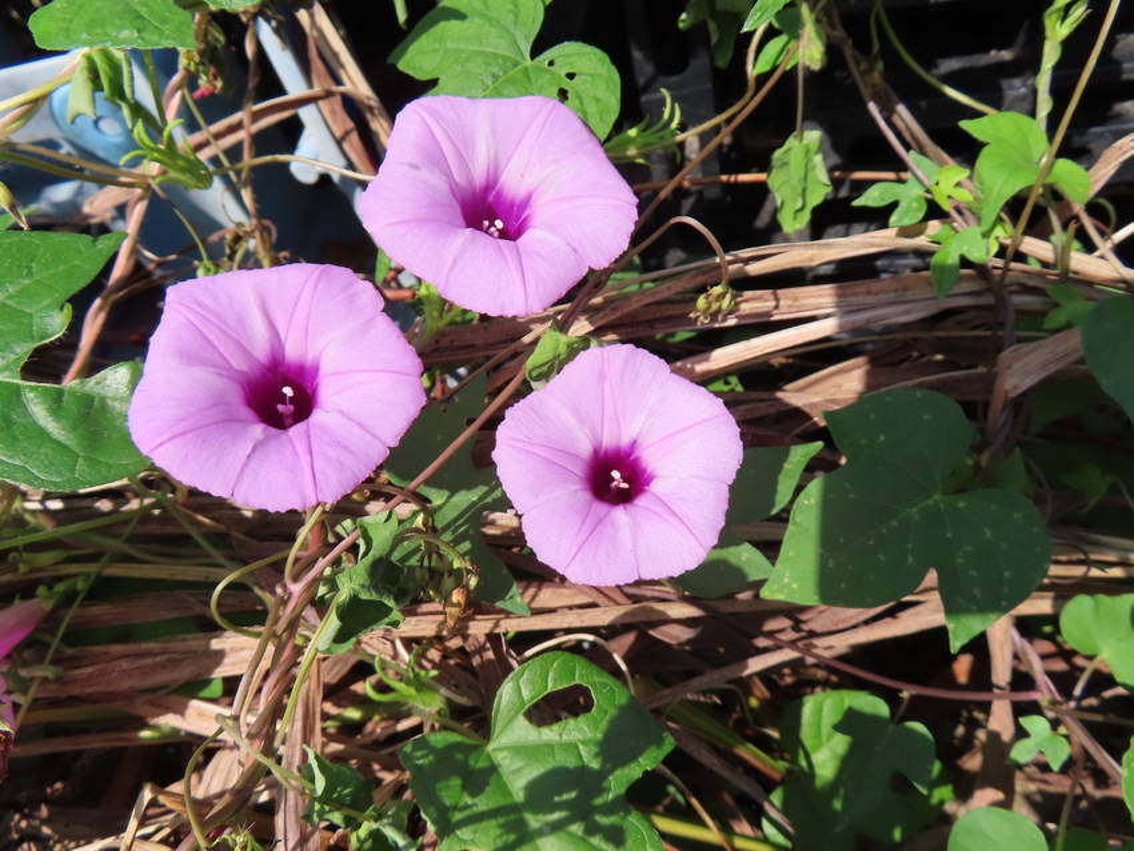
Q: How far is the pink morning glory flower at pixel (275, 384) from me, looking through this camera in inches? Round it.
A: Depth: 7 inches.
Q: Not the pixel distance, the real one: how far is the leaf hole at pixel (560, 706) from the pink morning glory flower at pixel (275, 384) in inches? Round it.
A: Just about 3 inches.
